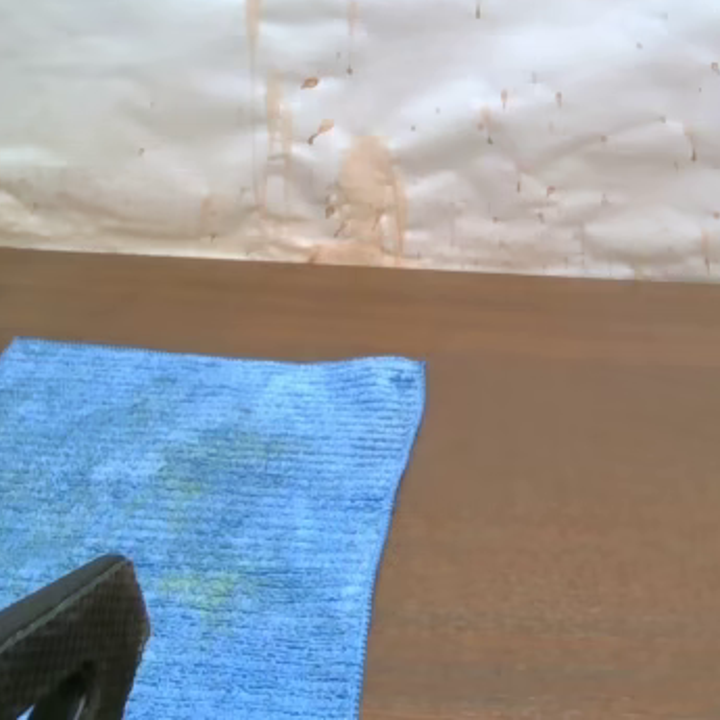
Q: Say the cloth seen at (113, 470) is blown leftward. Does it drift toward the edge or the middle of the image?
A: the edge
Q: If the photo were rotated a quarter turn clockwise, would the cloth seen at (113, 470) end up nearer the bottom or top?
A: top
